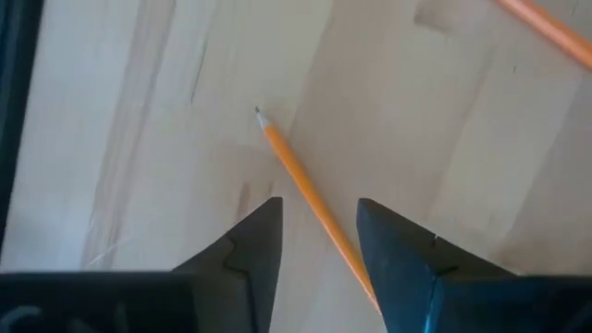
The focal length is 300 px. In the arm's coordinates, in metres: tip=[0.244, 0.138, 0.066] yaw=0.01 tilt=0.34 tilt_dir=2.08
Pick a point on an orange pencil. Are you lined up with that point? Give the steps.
Orange pencil: at (305, 196)
Spot straight below the gripper: (333, 191)
Gap right in the image ≈ -0.016 m
Gap up in the image ≈ -0.003 m
Image right, in the arm's axes = (cos(yaw), sin(yaw)) = (cos(0.01), sin(0.01)) = (1.000, 0.010)
Image up, in the arm's axes = (-sin(yaw), cos(yaw)) = (-0.010, 1.000)
Move = gap right × image right + gap up × image up = -0.016 × (1.000, 0.010) + (-0.003) × (-0.010, 1.000) = (-0.016, -0.003) m
Target = tip + move = (0.244, 0.138) + (-0.016, -0.003) = (0.228, 0.135) m
Length of the move = √((-0.016)² + (-0.003)²) = 0.016 m
Lined up (within 0.02 m)? 0.016 < 0.02, so yes
